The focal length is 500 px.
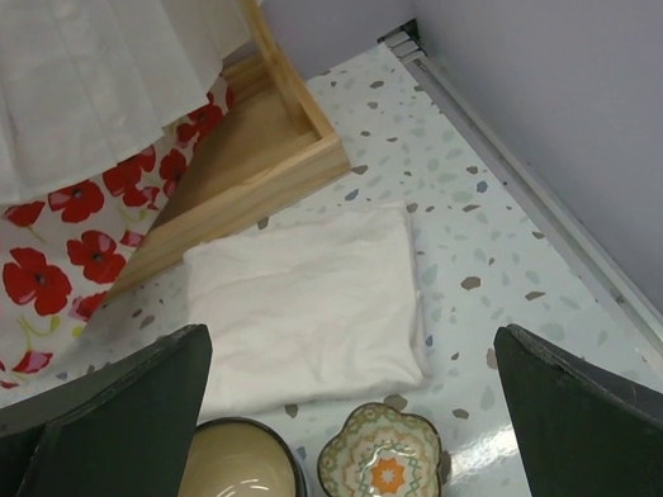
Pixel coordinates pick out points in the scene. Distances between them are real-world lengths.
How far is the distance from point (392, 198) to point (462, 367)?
0.211 meters

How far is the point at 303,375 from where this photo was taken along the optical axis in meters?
0.443

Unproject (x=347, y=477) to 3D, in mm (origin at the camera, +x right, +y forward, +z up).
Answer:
(13, 378, -178)

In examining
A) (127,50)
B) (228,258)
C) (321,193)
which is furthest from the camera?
(321,193)

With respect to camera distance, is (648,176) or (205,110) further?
(205,110)

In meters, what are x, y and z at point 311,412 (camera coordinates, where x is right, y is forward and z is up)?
(-0.019, 0.450, -0.150)

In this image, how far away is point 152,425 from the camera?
109 mm

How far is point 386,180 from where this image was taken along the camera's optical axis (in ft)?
1.894

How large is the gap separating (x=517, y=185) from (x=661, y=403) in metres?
0.485

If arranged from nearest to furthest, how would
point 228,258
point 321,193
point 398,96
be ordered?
point 228,258 → point 321,193 → point 398,96

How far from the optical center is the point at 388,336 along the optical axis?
1.450 ft

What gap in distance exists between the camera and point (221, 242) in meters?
0.556

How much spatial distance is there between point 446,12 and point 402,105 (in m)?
0.121

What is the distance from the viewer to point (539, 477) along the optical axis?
0.365ft

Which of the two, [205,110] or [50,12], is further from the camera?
[205,110]

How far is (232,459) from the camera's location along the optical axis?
0.387 metres

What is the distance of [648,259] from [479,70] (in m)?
0.296

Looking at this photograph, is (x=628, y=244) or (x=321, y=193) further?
(x=321, y=193)

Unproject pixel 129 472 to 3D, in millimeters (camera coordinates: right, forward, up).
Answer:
(-40, 98, -45)

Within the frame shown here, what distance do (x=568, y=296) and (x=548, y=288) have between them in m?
0.019

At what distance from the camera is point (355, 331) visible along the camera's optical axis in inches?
18.01

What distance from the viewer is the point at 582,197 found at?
0.482 m

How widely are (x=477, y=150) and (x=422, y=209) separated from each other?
0.106m
